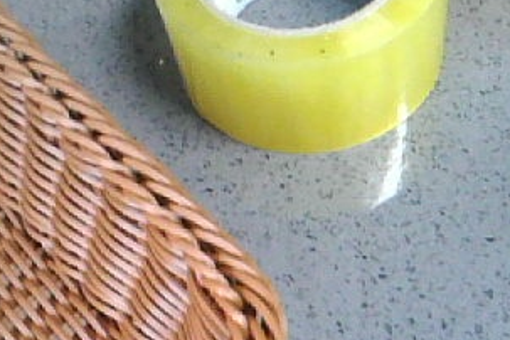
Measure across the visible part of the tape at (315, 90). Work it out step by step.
Physical span ≈ 10.1 cm
Edges: (169, 32), (443, 32)
Apparent span = 443 - 169 = 274 px
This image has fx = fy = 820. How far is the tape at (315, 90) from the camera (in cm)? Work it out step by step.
Depth = focal length * physical span / apparent span = 820 * 10.1 / 274 = 30.2 cm
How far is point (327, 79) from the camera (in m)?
0.29
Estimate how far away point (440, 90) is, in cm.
33.1
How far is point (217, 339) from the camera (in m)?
0.22
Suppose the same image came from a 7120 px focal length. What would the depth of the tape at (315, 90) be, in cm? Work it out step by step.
Depth = focal length * physical span / apparent span = 7120 * 10.1 / 274 = 262.5 cm
